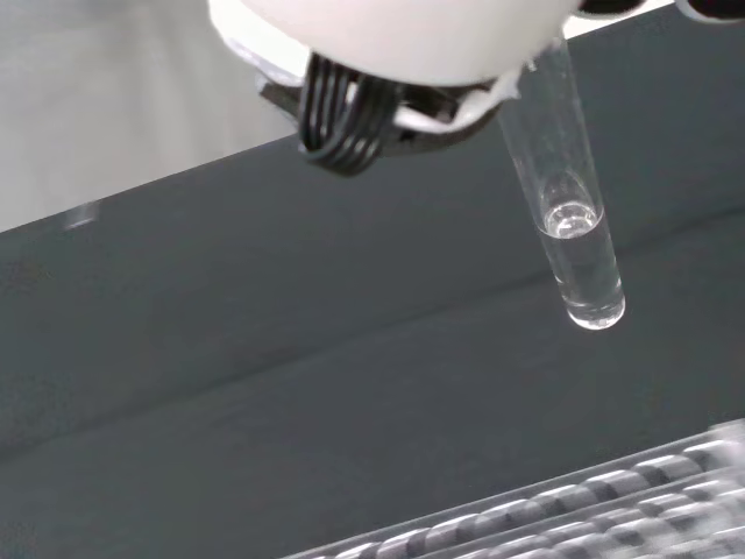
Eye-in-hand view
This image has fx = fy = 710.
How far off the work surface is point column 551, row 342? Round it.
Approximately 0 inches.

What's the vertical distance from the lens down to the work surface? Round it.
Approximately 14 inches.

